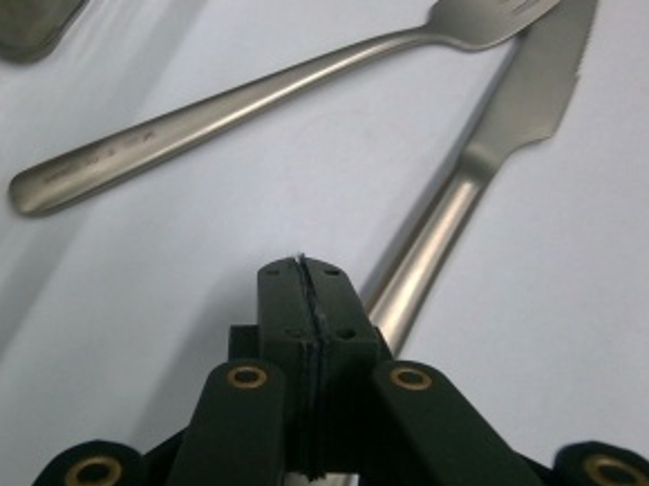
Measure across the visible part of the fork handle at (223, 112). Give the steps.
Real span ≈ 12.7 cm
Opposite edges: (12, 201), (423, 29)
Span in the image = √((423 - 12)² + (201 - 29)²) = 446 px
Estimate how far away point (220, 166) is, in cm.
12.7
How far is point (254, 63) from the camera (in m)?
0.139
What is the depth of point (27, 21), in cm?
12.4
